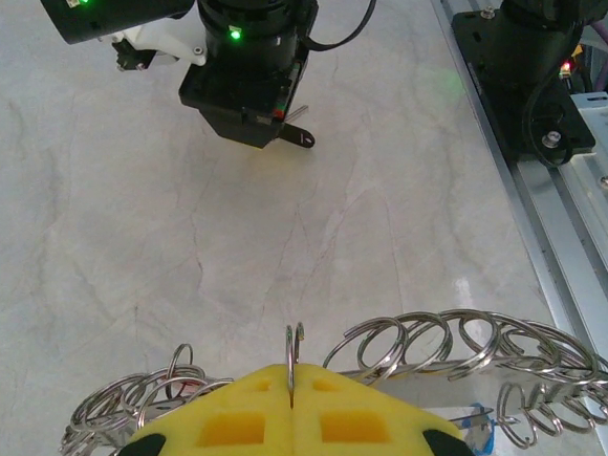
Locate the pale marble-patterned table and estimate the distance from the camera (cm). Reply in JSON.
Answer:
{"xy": [117, 241], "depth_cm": 31.8}

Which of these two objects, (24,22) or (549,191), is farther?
(24,22)

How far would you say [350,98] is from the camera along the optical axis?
0.389 metres

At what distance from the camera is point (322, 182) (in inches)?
13.28

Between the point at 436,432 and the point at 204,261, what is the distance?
0.260 metres

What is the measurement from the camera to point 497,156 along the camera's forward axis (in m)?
0.343

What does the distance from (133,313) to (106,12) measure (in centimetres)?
19.5

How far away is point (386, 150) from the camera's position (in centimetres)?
35.3

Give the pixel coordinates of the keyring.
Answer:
[292, 345]

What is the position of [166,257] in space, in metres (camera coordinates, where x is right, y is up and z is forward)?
(-0.105, -0.022, 0.308)

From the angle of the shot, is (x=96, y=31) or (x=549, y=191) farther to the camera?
(x=549, y=191)

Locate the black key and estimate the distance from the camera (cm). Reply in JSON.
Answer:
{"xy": [296, 136], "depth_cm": 34.9}

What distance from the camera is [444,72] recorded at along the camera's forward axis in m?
0.402

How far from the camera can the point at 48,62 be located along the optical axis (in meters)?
0.451

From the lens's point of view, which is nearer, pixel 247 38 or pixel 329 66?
pixel 247 38

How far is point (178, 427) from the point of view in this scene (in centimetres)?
6.4

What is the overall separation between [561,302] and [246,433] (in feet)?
0.892

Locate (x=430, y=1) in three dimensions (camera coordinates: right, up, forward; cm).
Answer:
(14.2, 25.5, 46.7)

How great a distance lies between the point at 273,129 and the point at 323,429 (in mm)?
239

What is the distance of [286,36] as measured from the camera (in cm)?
23.3
